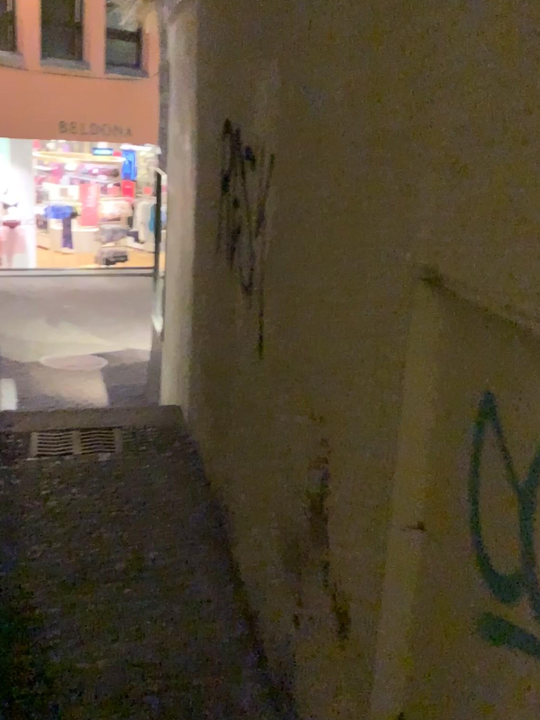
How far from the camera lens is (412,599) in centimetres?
154

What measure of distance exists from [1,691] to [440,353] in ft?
6.28

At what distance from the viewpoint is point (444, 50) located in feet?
3.79

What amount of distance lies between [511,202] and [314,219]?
2.96 ft

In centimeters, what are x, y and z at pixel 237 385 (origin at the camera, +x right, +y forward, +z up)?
(-13, 297, -10)

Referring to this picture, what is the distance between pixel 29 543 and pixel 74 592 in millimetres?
454

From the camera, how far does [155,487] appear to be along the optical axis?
152 inches

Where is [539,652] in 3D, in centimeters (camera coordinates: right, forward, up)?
(40, 112, -43)

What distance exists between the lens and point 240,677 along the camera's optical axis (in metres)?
2.51

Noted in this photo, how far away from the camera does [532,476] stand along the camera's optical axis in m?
1.11

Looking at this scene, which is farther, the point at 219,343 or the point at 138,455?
the point at 138,455

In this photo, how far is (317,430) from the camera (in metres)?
1.95

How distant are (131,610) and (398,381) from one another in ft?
5.99

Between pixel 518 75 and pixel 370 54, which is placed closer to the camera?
pixel 518 75

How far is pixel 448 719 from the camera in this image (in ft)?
4.64

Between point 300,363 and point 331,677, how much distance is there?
777 mm

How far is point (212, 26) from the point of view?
11.0ft

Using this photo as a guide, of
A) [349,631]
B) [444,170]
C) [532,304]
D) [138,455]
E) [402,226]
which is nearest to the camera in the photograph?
[532,304]

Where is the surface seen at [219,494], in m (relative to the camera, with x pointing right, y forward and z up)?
(-0.24, 3.61, -0.64)

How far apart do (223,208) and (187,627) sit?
167 cm

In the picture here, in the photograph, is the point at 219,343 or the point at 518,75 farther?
the point at 219,343

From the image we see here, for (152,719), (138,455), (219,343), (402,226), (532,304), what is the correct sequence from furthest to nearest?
(138,455) → (219,343) → (152,719) → (402,226) → (532,304)

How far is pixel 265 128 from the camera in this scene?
2393mm
